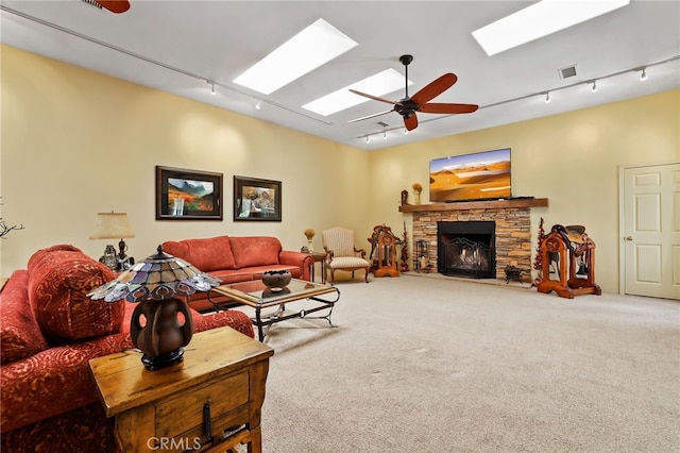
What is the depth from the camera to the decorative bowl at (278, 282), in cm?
312.5
